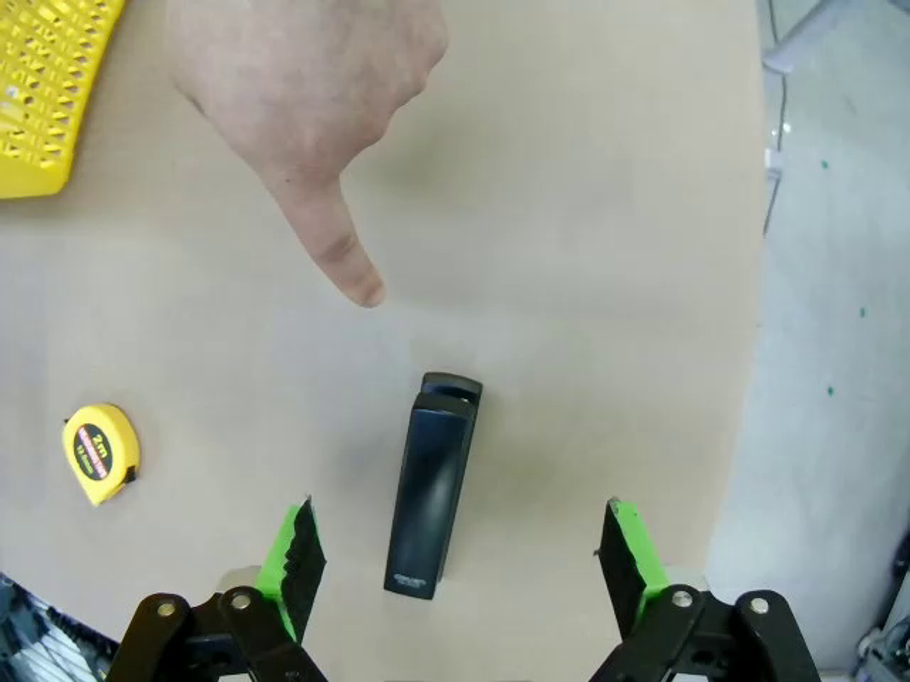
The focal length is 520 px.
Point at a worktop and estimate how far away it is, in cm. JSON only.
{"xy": [597, 213], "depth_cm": 27.0}
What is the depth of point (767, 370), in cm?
115.2
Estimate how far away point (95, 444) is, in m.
0.280
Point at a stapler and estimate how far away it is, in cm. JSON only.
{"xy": [430, 485], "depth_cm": 23.5}
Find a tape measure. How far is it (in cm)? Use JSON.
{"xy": [100, 452], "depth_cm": 28.0}
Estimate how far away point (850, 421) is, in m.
1.131
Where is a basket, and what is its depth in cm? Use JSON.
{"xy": [50, 85], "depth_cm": 23.3}
